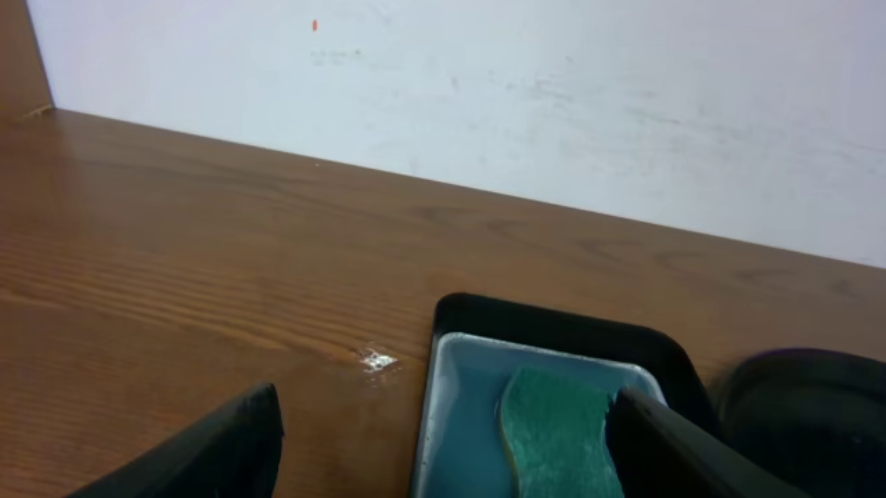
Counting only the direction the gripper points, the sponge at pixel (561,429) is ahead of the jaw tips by 0.118 m.
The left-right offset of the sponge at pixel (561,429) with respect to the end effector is 0.067 m to the right.
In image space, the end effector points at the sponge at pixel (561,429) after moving down.
